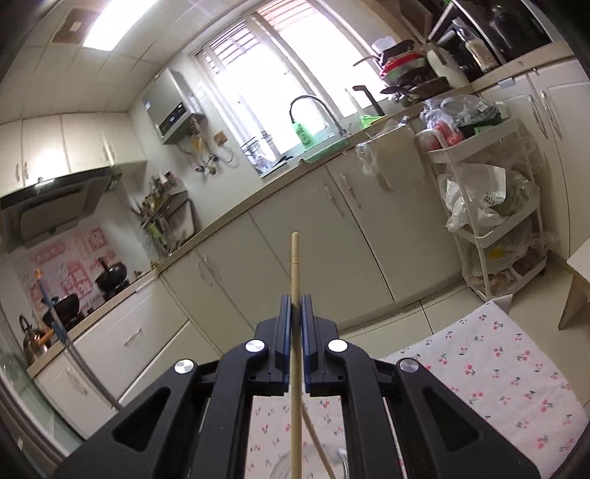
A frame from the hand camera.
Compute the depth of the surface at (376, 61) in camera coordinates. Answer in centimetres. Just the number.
95.4
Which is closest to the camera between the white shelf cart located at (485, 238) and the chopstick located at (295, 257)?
chopstick
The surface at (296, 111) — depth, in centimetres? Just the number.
130.3
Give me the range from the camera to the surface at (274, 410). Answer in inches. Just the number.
12.5
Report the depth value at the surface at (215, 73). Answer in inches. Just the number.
52.2
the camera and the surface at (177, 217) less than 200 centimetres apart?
yes
